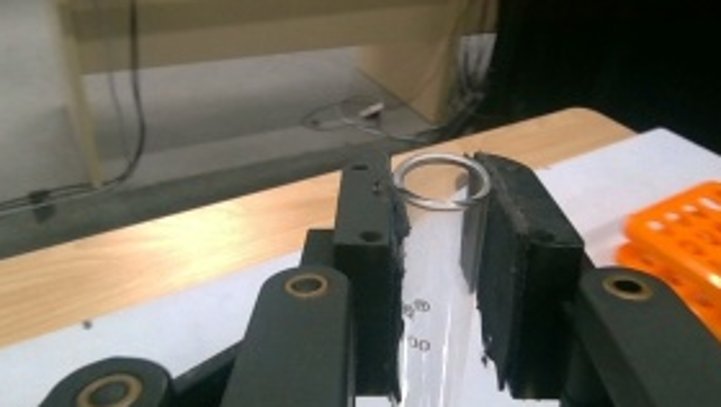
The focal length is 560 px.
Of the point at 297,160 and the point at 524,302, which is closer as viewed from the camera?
the point at 524,302

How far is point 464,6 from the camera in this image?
1772 millimetres

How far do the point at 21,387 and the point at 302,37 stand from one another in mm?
1463

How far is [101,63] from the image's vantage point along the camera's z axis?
1394mm

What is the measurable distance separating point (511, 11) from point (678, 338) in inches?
58.57

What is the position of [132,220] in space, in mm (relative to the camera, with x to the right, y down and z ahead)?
(-588, 43, 1460)

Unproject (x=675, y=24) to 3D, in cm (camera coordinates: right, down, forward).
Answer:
(67.7, -38.4, 116.8)

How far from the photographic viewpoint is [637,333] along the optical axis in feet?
0.206

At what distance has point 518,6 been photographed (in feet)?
4.554

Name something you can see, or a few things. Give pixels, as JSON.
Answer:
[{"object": "clear glass tube", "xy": [436, 271]}]

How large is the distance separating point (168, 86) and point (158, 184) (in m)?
0.667

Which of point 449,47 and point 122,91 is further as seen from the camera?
point 449,47

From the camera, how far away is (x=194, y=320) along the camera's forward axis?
0.334 metres

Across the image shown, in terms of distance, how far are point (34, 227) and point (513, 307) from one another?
1566 mm

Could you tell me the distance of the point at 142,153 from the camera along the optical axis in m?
1.723

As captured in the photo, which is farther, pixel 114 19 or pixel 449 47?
pixel 449 47

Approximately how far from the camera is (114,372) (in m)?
0.062

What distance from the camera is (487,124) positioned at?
62.84 inches
